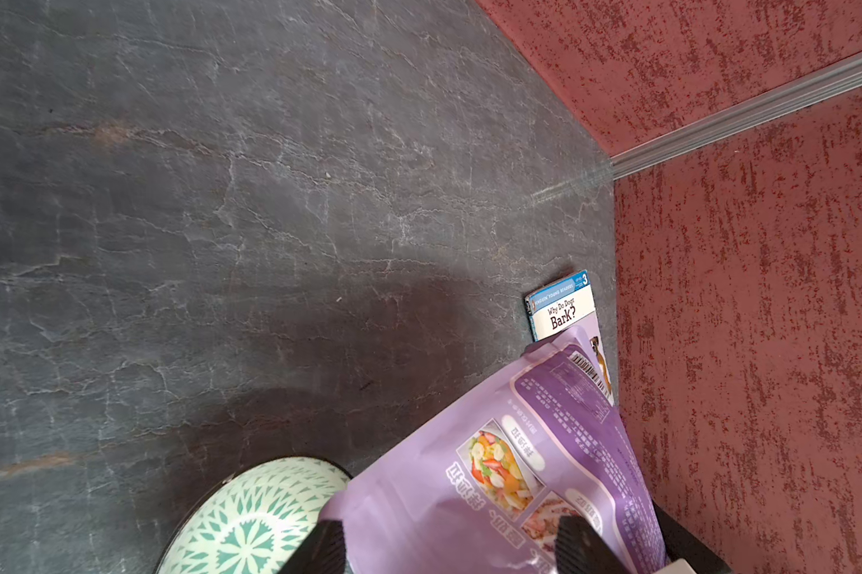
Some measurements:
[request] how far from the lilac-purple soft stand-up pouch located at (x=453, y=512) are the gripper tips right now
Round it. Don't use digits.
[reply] Eight centimetres.
